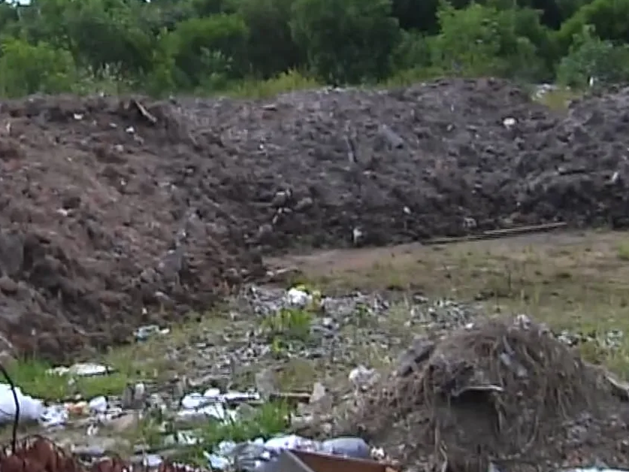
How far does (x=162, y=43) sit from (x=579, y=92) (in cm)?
589

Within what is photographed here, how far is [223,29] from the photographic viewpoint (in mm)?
19718

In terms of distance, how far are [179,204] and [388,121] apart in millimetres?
2970

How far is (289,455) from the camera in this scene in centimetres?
387

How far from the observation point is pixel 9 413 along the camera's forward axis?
210 inches

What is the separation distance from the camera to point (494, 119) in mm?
12405

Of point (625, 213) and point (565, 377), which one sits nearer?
point (565, 377)

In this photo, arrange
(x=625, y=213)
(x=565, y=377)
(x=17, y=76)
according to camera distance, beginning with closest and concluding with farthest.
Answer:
(x=565, y=377) < (x=625, y=213) < (x=17, y=76)

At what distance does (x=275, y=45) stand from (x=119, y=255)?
13.1m

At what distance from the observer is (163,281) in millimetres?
7820

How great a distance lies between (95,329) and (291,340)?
101cm

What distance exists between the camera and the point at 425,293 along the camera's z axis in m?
8.14

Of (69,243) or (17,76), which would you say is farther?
(17,76)

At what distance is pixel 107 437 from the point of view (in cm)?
514

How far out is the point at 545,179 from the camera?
11.1m

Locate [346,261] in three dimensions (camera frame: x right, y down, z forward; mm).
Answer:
(216, 173, 9590)

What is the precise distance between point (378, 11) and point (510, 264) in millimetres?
11485

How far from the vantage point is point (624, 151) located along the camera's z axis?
11.5 meters

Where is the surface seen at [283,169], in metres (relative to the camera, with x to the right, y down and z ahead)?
(-0.24, -0.52, 10.89)

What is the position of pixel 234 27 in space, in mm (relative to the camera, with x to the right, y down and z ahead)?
(-1133, -2959, 19804)

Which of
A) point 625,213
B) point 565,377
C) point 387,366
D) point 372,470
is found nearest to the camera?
point 372,470

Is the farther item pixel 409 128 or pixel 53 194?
pixel 409 128

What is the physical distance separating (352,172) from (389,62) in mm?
8872
